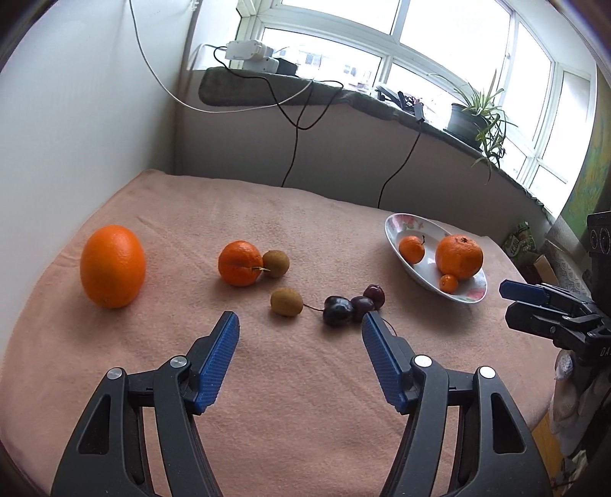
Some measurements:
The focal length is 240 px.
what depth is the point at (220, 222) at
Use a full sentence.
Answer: From where the picture was taken, the point at (220, 222) is about 27.1 centimetres away.
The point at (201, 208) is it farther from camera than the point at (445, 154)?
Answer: no
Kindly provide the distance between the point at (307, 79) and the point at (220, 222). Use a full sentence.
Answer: In the real scene, the point at (307, 79) and the point at (220, 222) are separated by 35.4 centimetres, point to point.
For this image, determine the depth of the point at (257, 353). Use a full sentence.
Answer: From the viewpoint of this photo, the point at (257, 353) is 16.0 centimetres away.
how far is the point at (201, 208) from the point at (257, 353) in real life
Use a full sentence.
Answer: The real-world distance between the point at (257, 353) and the point at (201, 208) is approximately 20.6 centimetres.
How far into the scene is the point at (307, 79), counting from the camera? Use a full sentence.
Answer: The estimated depth of the point at (307, 79) from the camera is 38.2 centimetres.
